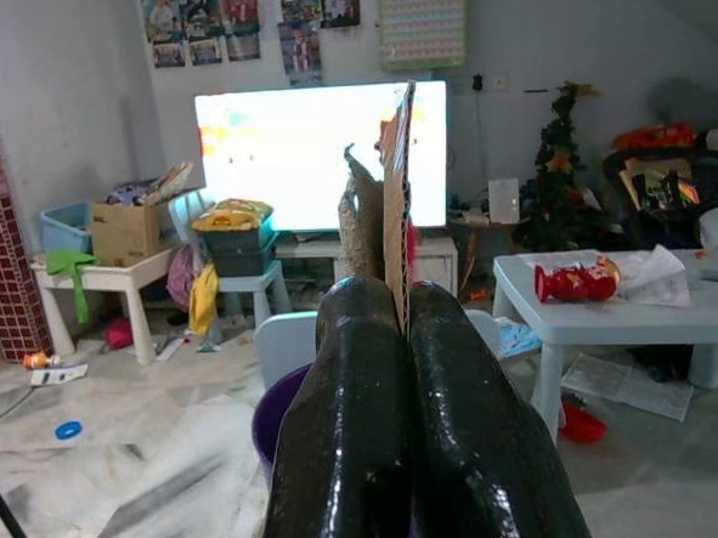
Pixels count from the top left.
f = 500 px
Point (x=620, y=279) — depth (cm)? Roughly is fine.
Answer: I'd estimate 123 cm.
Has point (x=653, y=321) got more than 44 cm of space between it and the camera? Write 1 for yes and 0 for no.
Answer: 1
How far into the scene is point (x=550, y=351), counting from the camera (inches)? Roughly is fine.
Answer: 42 in from the camera.
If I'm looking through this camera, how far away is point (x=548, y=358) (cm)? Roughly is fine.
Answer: Roughly 108 cm from the viewpoint.
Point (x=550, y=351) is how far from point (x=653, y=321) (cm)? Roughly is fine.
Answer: It's about 22 cm.
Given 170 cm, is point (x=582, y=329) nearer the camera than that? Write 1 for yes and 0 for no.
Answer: 1
